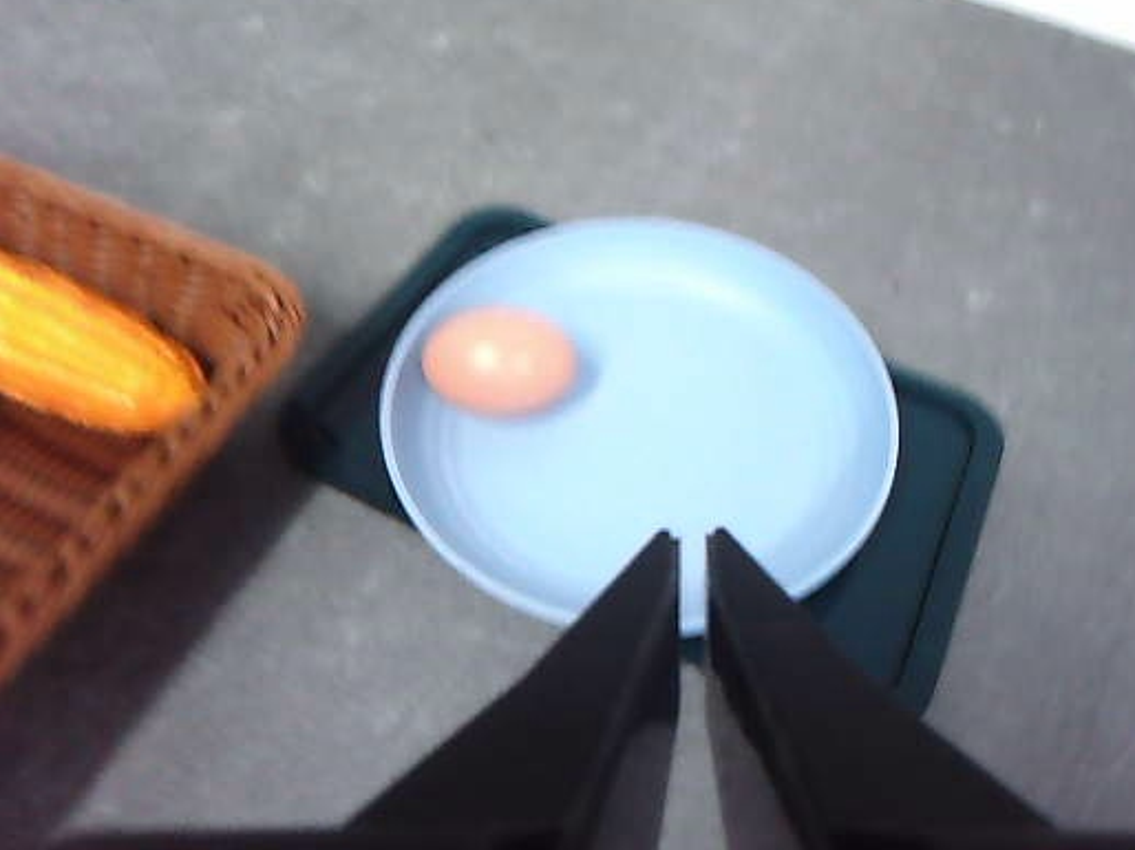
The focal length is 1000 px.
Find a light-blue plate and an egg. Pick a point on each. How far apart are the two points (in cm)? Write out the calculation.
Light-blue plate: pixel (729, 405), depth ≈ 42.2 cm
Egg: pixel (495, 360), depth ≈ 38.5 cm
Difference across the image ≈ 9.4 cm
Depth difference = 42.2 - 38.5 = 3.7 cm
Total distance = √(difference across the image² + depth difference²) = √(9.4² + 3.7²) = 10.1 cm
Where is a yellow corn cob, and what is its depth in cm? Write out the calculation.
Position in the image: (47, 343)
Opposite edges: (39, 410), (93, 291)
Span in the image = √((93 - 39)² + (410 - 291)²) = 131 px
Physical span ≈ 4.6 cm
Depth = focal length × physical span / span in the image = 1000 × 4.6 / 131 = 35.1 cm
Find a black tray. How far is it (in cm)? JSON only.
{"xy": [886, 608], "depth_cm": 37.6}
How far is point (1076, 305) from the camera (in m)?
0.500
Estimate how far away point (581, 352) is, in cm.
43.0
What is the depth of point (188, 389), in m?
0.361
